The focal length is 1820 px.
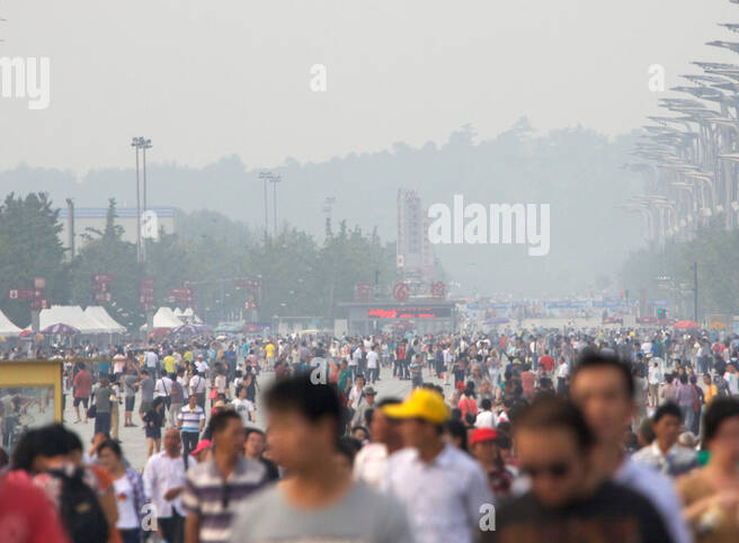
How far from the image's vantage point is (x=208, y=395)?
41187 millimetres

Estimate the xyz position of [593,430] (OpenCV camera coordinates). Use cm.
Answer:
(59, 42, 481)

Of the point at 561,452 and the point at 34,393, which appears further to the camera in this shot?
the point at 34,393

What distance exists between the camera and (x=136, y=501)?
12254 millimetres

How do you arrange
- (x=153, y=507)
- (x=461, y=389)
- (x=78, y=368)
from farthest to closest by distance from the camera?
1. (x=78, y=368)
2. (x=461, y=389)
3. (x=153, y=507)

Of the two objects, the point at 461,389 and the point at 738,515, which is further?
the point at 461,389

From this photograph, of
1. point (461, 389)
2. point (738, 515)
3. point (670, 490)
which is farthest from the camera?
point (461, 389)

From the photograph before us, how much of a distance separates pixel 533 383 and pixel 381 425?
2201 cm

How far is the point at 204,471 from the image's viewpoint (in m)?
8.96

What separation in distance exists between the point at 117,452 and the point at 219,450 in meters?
3.03

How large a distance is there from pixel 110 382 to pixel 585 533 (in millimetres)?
28700

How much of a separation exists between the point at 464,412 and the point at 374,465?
46.3 feet

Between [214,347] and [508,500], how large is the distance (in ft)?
205

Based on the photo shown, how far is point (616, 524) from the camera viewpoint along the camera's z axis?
4.61m

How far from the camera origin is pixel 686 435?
42.2 ft

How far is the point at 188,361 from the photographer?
48.1m

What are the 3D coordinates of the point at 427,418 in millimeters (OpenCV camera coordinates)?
(262, 664, 8232)

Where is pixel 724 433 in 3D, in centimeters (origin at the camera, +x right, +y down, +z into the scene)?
(144, 65, 731)

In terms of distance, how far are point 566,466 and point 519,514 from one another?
17 centimetres

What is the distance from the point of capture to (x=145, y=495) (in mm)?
15974

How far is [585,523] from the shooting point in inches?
181

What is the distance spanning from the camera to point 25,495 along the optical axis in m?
4.90

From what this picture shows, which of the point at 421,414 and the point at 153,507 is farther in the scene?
the point at 153,507
